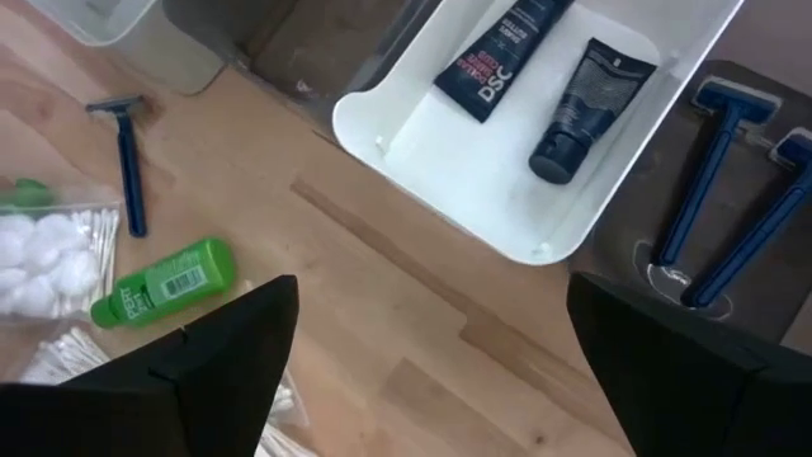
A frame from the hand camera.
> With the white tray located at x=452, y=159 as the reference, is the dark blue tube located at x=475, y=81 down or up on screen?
Up
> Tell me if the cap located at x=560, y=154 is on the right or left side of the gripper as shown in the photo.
Right
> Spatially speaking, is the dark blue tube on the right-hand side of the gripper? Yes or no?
Yes
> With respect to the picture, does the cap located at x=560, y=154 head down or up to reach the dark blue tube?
Up
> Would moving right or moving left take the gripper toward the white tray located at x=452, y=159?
Right
